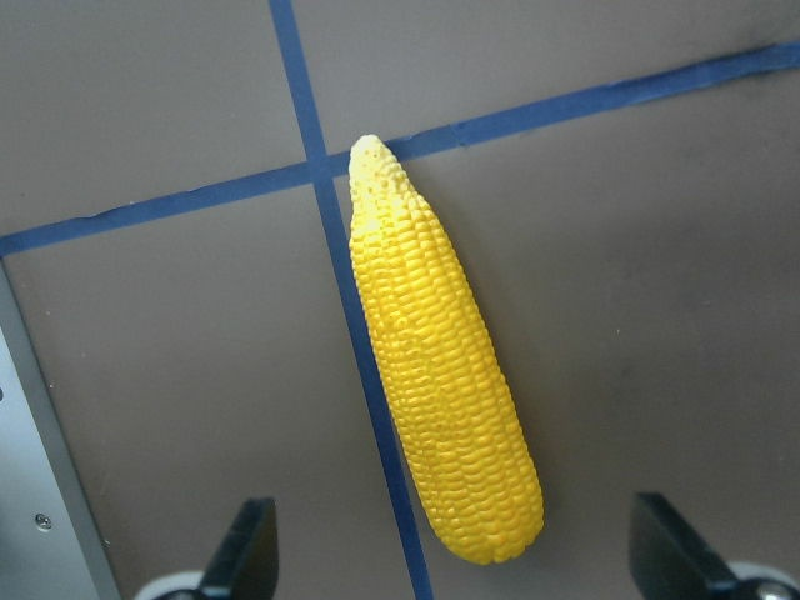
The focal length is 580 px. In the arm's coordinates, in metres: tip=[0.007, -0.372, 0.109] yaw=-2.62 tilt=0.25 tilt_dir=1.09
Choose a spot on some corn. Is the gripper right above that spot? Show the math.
Corn: at (473, 471)
Going straight down, the gripper lands at: (472, 408)
Error right in the picture ~ 0.000 m
Error up in the picture ~ -0.026 m
Picture right, in the arm's axes = (cos(yaw), sin(yaw)) = (cos(-2.62), sin(-2.62)) = (-0.867, -0.498)
Picture up, in the arm's axes = (-sin(yaw), cos(yaw)) = (0.498, -0.867)
Move = error right * picture right + error up * picture up = 0.000 * (-0.867, -0.498) + (-0.026) * (0.498, -0.867) = (-0.013, 0.023) m
Goal = tip + move = (0.007, -0.372) + (-0.013, 0.023) = (-0.006, -0.349) m
Distance to move = sqrt((-0.013)**2 + 0.023**2) = 0.026 m
Lined up (within 0.02 m)? 0.026 >= 0.02, so no
